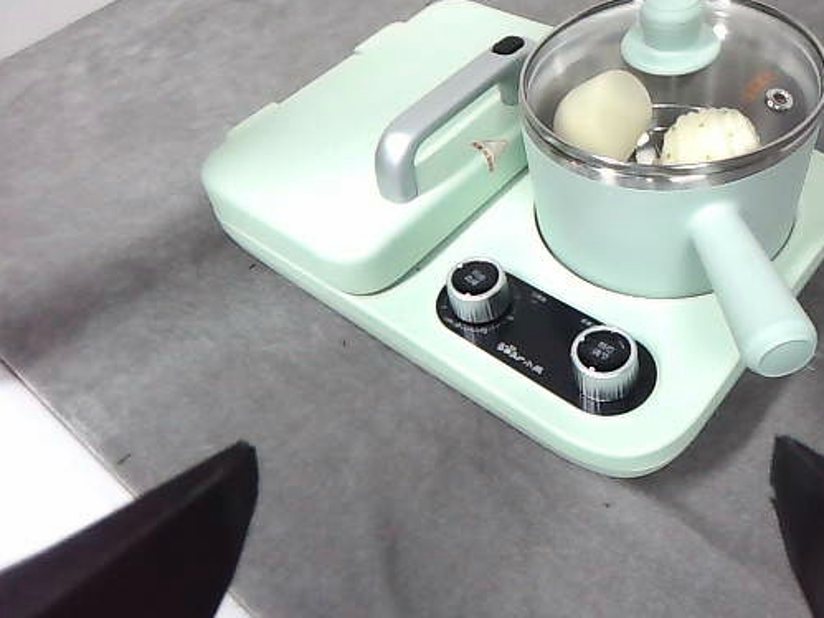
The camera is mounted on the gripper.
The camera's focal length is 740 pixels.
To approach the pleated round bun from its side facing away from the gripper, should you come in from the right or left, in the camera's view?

right

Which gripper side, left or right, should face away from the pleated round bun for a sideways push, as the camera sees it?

left

